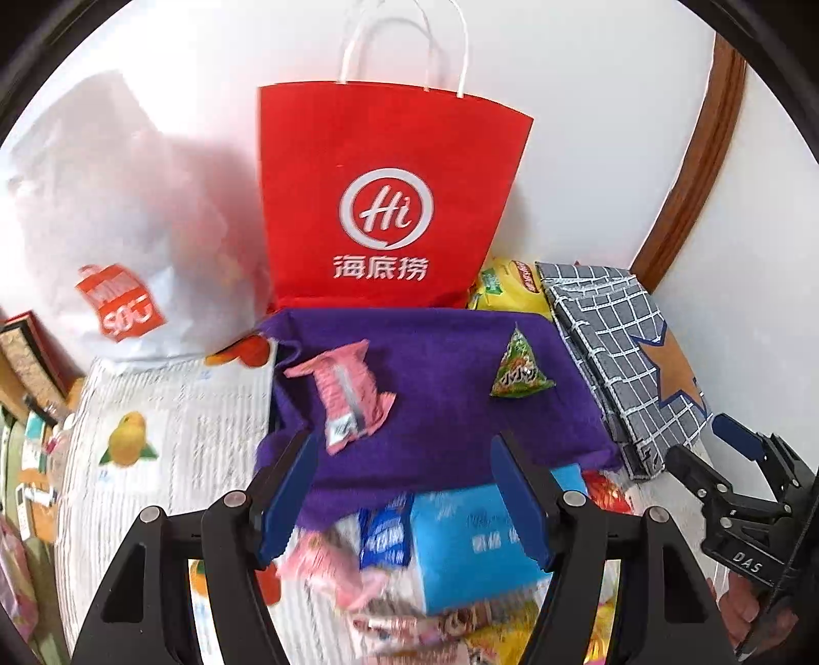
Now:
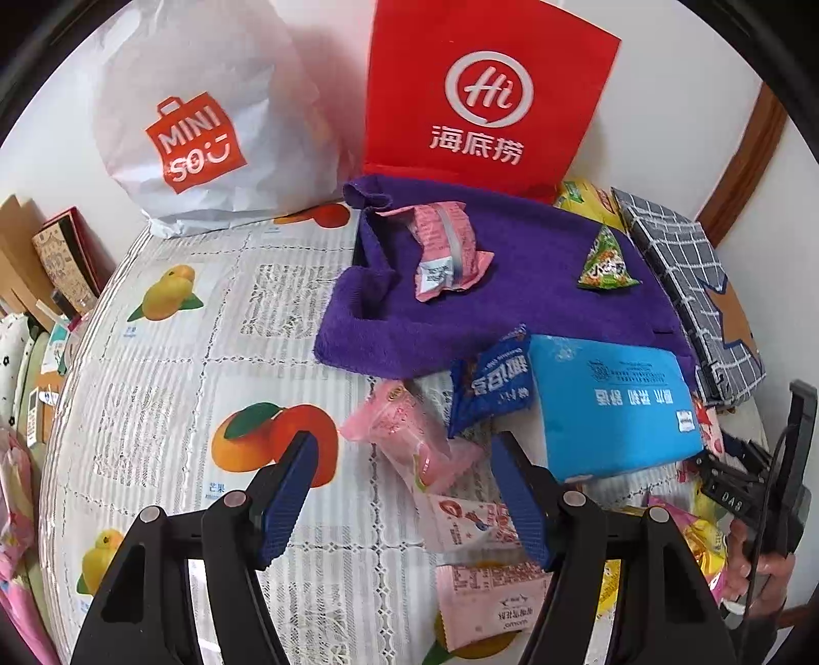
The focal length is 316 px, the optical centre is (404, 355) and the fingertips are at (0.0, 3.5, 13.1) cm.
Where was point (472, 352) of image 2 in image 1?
[374, 501]
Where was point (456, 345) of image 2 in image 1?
[364, 491]
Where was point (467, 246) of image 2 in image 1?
[367, 399]
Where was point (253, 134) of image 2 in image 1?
[166, 298]
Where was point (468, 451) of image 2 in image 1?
[377, 578]
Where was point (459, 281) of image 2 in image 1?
[364, 427]
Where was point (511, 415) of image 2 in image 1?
[395, 570]
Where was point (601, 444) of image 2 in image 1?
[476, 583]
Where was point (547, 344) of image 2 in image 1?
[428, 507]
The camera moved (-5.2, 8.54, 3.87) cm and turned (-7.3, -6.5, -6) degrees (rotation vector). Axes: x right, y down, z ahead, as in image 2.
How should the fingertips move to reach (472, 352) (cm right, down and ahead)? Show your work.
Same point in image 1: (374, 501)
Lens distortion: too large to triangulate
Estimated depth ≈ 19.6 cm
Right of the camera = (x - centre x) × depth / focal length = (472 - 404) × 19.6 / 316 = 4.2 cm
Down from the camera = (y - centre y) × depth / focal length = (352 - 355) × 19.6 / 316 = -0.2 cm
From the fingertips = (right, down, depth) - fingertips = (4.2, -0.2, 19.6) - (0.0, 3.5, 13.1) = (4.2, -3.7, 6.5) cm
If I closed now, would that point be between the fingertips? no
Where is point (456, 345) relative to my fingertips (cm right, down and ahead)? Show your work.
Same point in image 1: (364, 491)
Lens distortion: too large to triangulate
Estimated depth ≈ 19.2 cm
Right of the camera = (x - centre x) × depth / focal length = (456 - 404) × 19.2 / 316 = 3.2 cm
Down from the camera = (y - centre y) × depth / focal length = (345 - 355) × 19.2 / 316 = -0.6 cm
From the fingertips = (right, down, depth) - fingertips = (3.2, -0.6, 19.2) - (0.0, 3.5, 13.1) = (3.2, -4.1, 6.1) cm
If I closed now, would that point be between the fingertips? no
